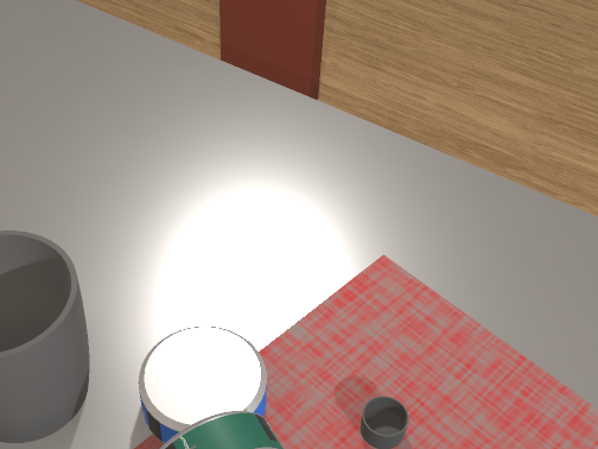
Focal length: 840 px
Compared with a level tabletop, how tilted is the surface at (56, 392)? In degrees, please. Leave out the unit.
86
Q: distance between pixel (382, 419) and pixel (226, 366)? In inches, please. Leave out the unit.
4.4
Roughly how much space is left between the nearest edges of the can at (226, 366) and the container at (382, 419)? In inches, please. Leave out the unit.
2.6
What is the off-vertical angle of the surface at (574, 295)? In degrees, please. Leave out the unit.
90
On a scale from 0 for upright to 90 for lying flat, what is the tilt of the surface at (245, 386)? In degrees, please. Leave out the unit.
90
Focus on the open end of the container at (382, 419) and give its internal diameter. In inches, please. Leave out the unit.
1.1
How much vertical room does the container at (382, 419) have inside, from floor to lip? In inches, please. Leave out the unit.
0.6
